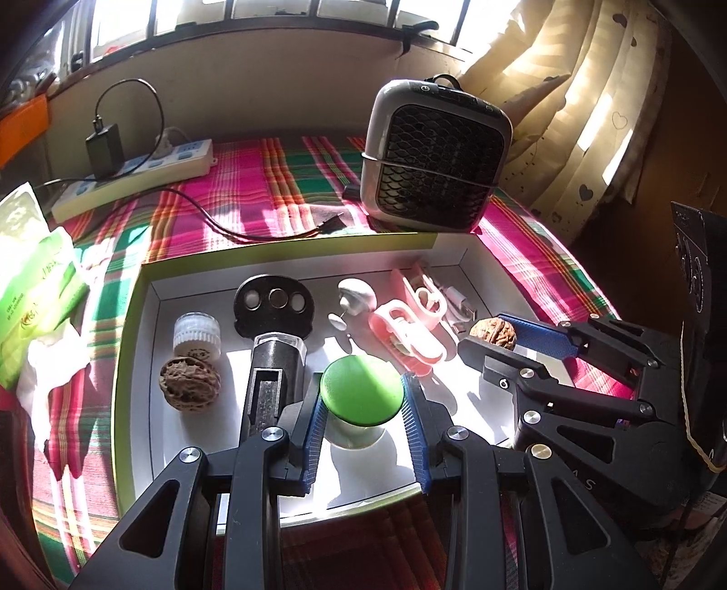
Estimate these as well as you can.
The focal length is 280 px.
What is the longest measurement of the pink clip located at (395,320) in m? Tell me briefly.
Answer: About 0.044 metres.
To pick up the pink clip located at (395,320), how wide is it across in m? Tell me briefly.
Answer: About 0.027 metres across.
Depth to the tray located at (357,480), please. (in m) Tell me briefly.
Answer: Roughly 0.118 metres from the viewpoint.
